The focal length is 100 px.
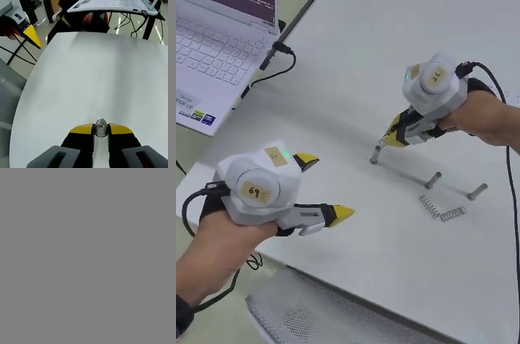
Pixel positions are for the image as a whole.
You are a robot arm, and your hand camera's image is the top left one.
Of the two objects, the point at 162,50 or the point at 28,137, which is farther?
the point at 162,50

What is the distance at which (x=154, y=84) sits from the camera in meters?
0.224

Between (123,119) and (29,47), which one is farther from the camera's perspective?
(29,47)

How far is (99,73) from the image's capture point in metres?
0.267

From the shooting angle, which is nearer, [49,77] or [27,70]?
[49,77]

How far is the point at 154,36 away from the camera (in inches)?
55.69

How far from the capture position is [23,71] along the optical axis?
4.776ft

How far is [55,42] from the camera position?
36.7 cm

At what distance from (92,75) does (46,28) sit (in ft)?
7.757

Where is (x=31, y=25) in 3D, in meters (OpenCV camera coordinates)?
(-0.097, -0.100, 0.133)

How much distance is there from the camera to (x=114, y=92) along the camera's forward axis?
0.234 m

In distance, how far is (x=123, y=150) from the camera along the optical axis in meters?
0.052

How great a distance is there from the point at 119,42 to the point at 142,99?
21.9cm

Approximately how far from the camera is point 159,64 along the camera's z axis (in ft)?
0.822

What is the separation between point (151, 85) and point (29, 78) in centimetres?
38.0

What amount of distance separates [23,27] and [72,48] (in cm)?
21.9

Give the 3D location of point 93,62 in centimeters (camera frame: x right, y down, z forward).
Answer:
(2.9, -6.5, 28.8)
